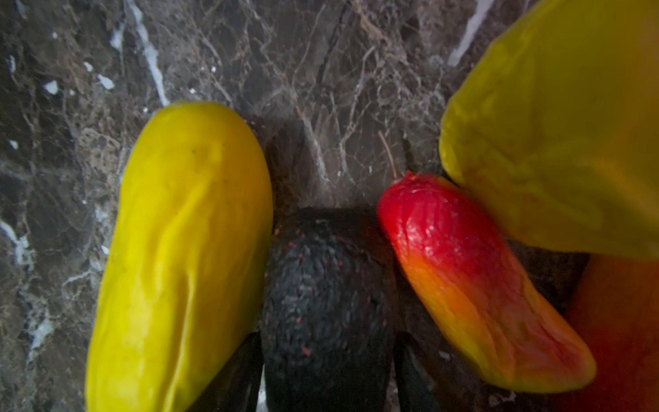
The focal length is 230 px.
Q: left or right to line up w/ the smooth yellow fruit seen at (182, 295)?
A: Left.
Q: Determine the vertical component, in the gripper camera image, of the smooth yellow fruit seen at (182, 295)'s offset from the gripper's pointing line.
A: 36mm up.
